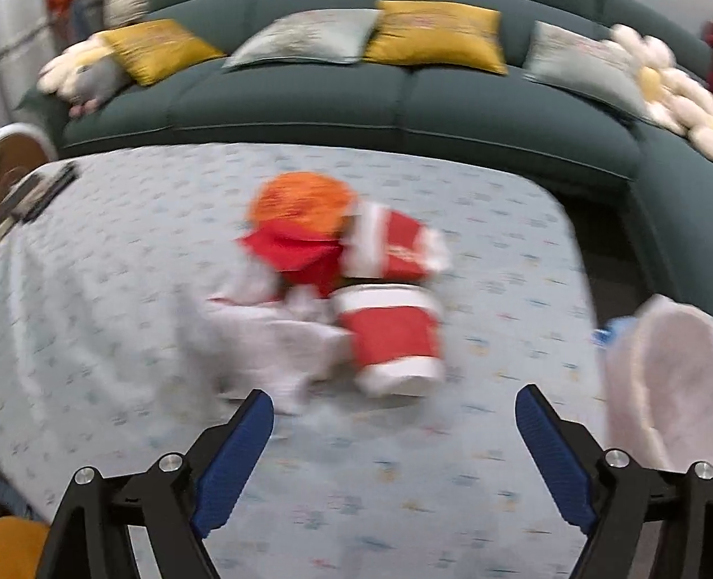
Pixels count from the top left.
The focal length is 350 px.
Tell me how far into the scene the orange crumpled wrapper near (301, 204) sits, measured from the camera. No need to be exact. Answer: Approx. 0.36 m.
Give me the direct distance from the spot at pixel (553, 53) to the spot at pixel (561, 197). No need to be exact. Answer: Approx. 0.54 m.
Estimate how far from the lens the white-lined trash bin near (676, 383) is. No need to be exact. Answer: Approx. 0.31 m.
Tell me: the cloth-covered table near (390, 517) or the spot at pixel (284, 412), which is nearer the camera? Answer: The cloth-covered table near (390, 517).
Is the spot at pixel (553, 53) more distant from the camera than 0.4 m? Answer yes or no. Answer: Yes.
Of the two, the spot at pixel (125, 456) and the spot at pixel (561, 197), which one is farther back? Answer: The spot at pixel (561, 197).
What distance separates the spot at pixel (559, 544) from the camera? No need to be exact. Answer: Approx. 0.18 m.
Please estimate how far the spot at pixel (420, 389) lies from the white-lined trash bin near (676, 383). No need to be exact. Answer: Approx. 0.41 m.
